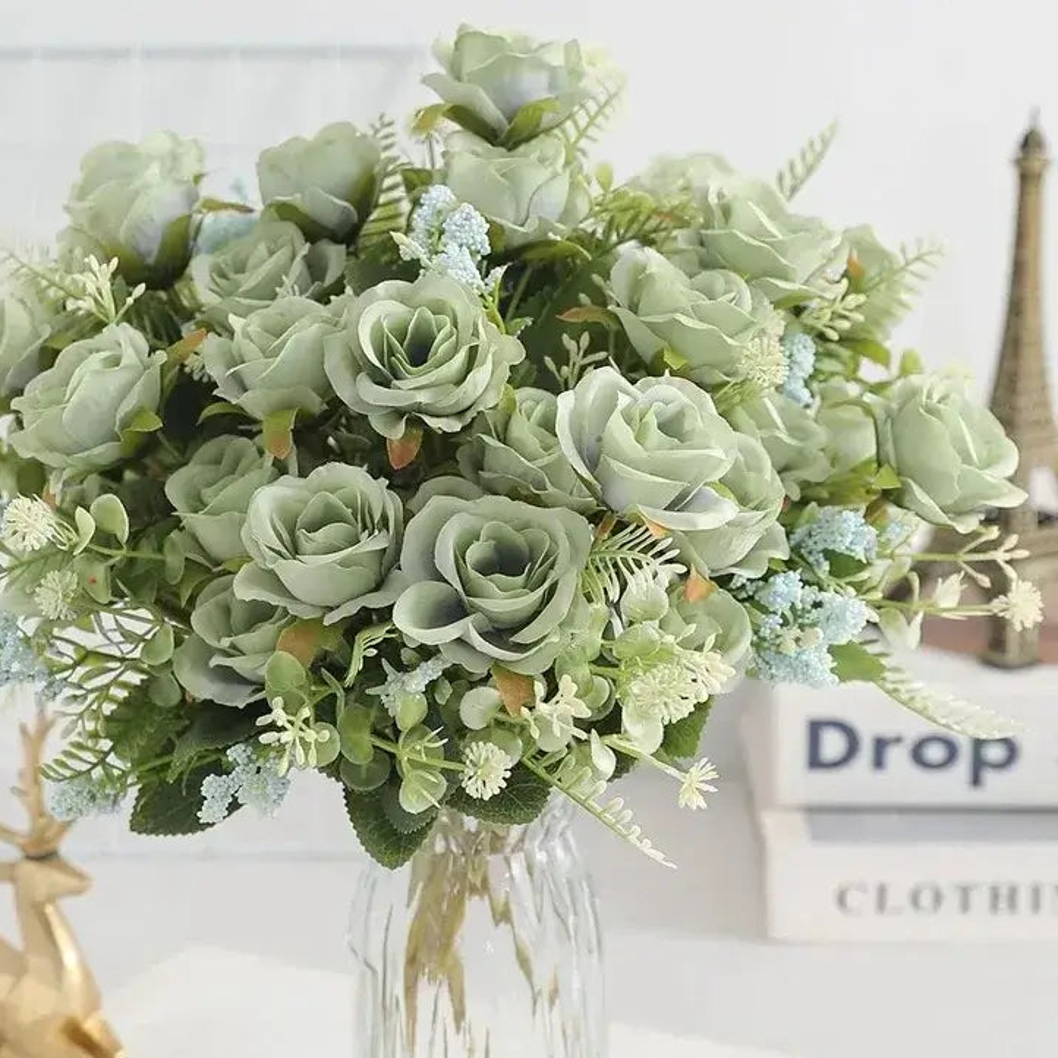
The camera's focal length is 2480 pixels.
Query: Judge whether the open green rose near (491, 581) lies more than 1000 mm away from the camera.
Result: No
Query: the depth at the gold deer figurine near (6, 976)? [millimetres] Reply in plain English.
Result: The depth at the gold deer figurine near (6, 976) is 852 mm.
Query: Checking: how far is the green leaf near (506, 800) from my camera right now? [millimetres] Reply in plain English.
Result: From the viewpoint of this photo, the green leaf near (506, 800) is 640 mm away.
Query: Estimate how far from the lens the green silk rose near (419, 355) is. [millimetres] Reply in plain English.
Result: The estimated depth of the green silk rose near (419, 355) from the camera is 592 mm.
Query: Kindly provide the distance between the deer antler near (34, 790) and the spot at (161, 556). [millimetres] Reply in plain English.
Result: The segment joining the deer antler near (34, 790) and the spot at (161, 556) has a length of 243 mm.
Query: Depth reading at the deer antler near (34, 790)? [millimetres] Reply in plain English.
Result: As far as I can tell, the deer antler near (34, 790) is 845 mm from the camera.
Query: Looking at this photo, what's the depth of the spot at (128, 356)? [millimetres] Reply in plain English.
Result: Measured from the camera, the spot at (128, 356) is 619 mm away.
